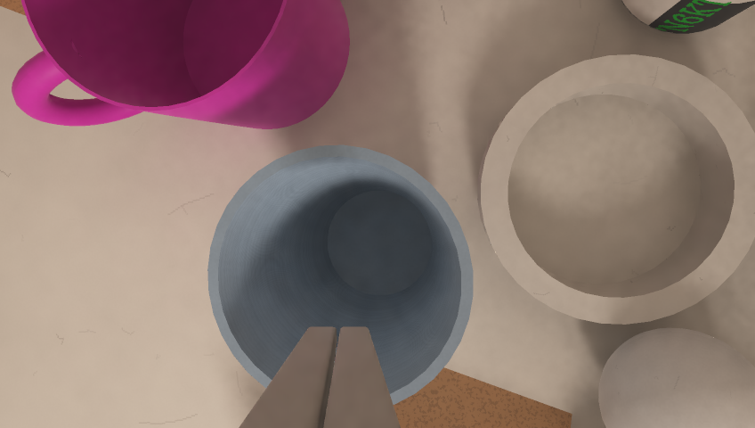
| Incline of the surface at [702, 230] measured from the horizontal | 90 deg |
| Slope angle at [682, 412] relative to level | 29 deg |
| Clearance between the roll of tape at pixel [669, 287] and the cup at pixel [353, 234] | 0.6 inches |
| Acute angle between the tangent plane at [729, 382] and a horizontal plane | 41 deg |
